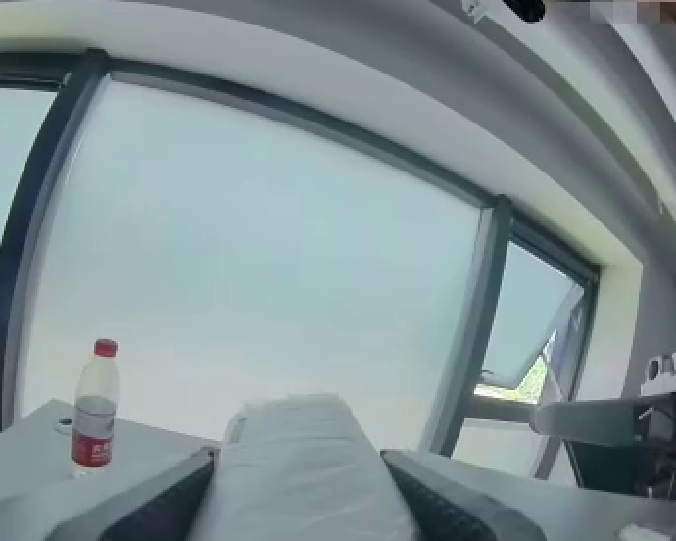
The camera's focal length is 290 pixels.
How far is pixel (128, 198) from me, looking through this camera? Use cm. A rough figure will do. 84cm
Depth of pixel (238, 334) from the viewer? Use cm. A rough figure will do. 92cm
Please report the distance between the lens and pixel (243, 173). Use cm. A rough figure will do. 98cm
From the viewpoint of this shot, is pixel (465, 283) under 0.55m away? no
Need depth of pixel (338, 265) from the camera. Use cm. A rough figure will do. 107cm
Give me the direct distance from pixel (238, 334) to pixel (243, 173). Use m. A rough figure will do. 0.55m
